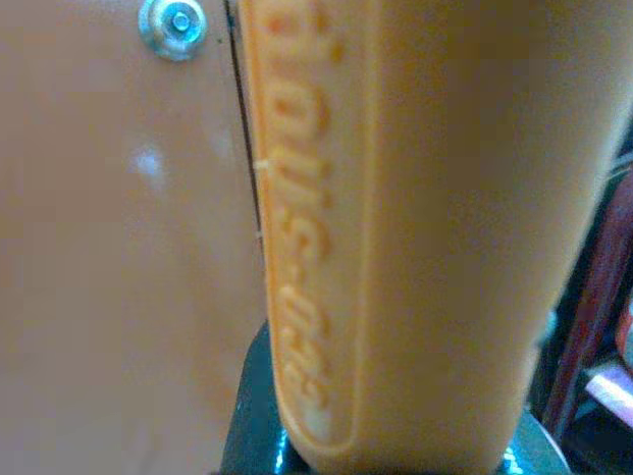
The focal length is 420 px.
measured depth of the orange handle seen at column 418, row 228:
5.3 cm
point column 451, row 117 distance from viewpoint:
4.7 cm
greater camera distance (point column 233, row 207, point column 292, row 186):
point column 233, row 207
the orange handle seen at column 418, row 228 to point column 233, row 207 straight line:
46.1 cm
